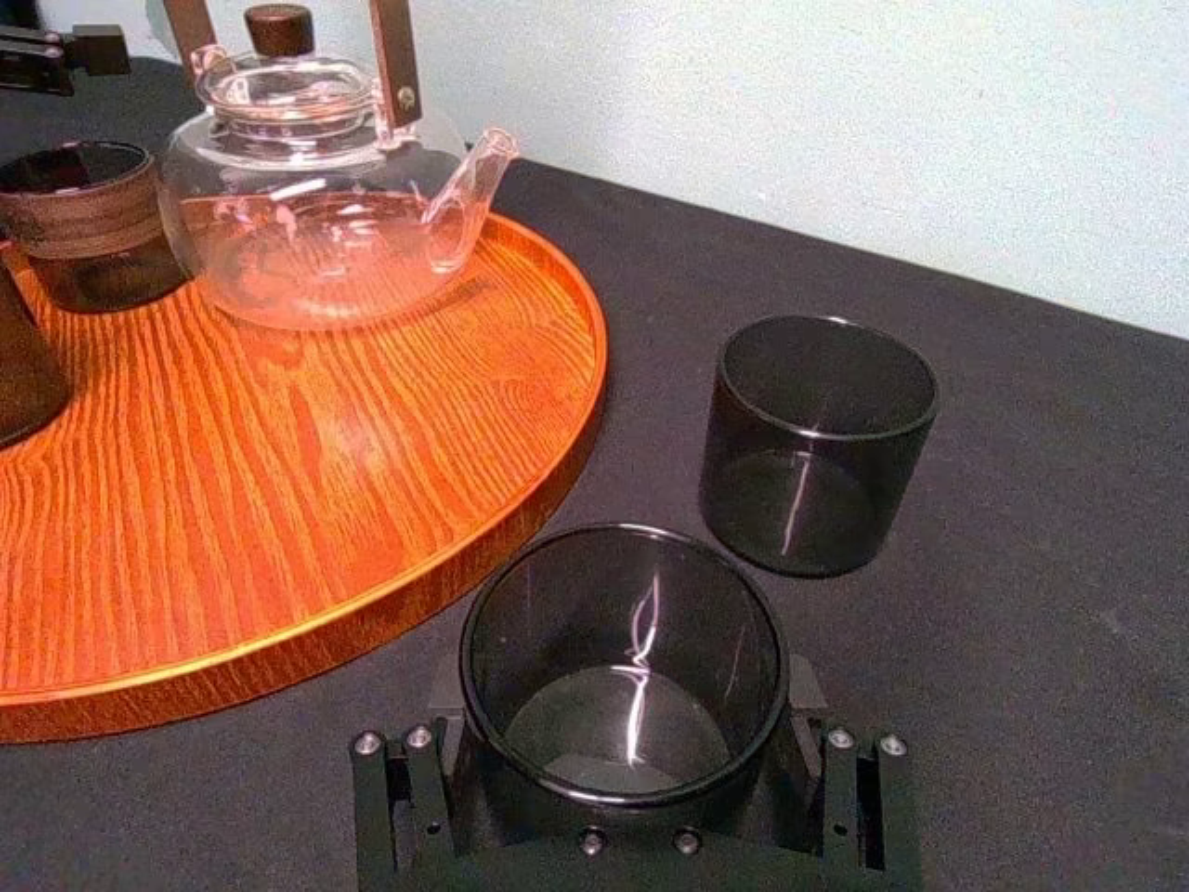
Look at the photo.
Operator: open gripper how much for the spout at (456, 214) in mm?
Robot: The real width of the spout at (456, 214) is roughly 20 millimetres.
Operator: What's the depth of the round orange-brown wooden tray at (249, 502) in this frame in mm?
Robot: By my estimate, the round orange-brown wooden tray at (249, 502) is 251 millimetres from the camera.
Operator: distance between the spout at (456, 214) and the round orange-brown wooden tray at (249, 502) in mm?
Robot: The spout at (456, 214) and the round orange-brown wooden tray at (249, 502) sit about 146 millimetres from each other.
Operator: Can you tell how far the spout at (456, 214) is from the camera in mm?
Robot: Seen from the camera, the spout at (456, 214) lies at a depth of 310 millimetres.
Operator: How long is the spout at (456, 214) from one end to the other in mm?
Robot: The estimated length of the spout at (456, 214) is 65 millimetres.
